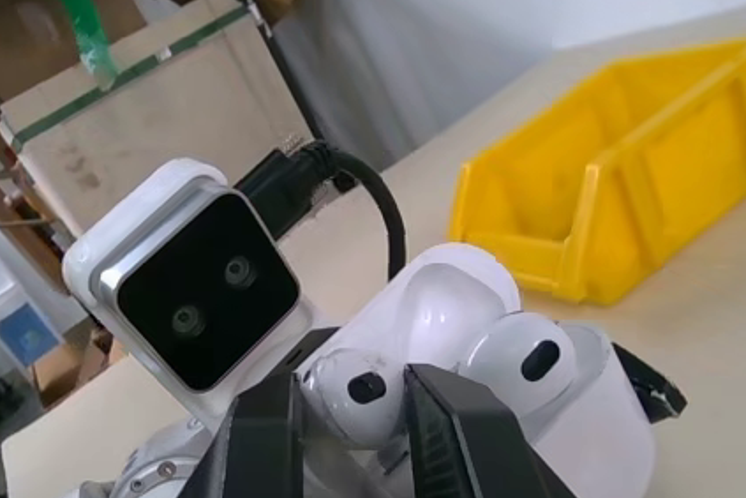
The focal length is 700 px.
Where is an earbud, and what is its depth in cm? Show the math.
Pixel: (524, 357)
Opposite edges: (486, 333), (565, 390)
Size in pixels = sqrt((565 - 486)**2 + (390 - 333)**2) = 97 px
Physical size ~ 1.5 cm
Distance = focal length * physical size / size in pixels = 700 * 1.5 / 97 = 10.8 cm
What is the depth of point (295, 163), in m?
0.200
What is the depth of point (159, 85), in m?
1.029
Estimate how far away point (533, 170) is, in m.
0.480
